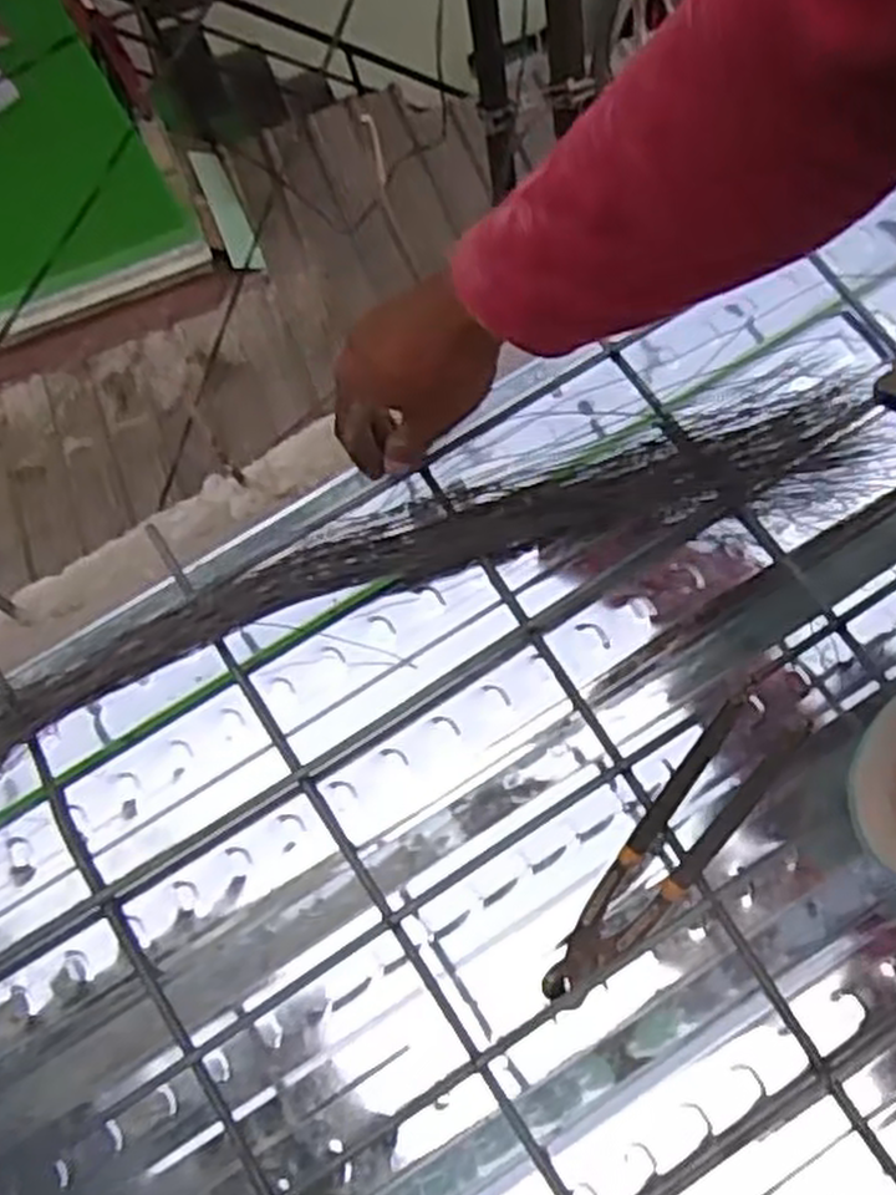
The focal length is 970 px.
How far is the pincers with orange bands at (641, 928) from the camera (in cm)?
56.5
